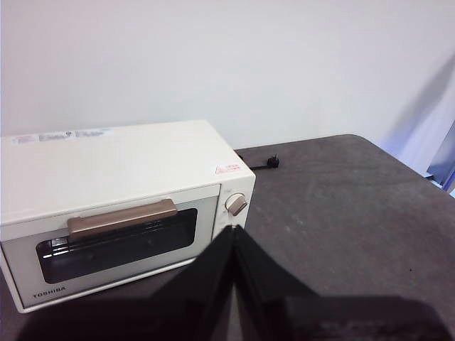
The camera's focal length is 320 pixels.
[request] In which lateral direction, left or right, does the oven sit relative to the gripper?
[reply] Left
[request] The oven: still ahead of the fingertips after they advance 600mm in the direction they face? Yes or no?
[reply] No
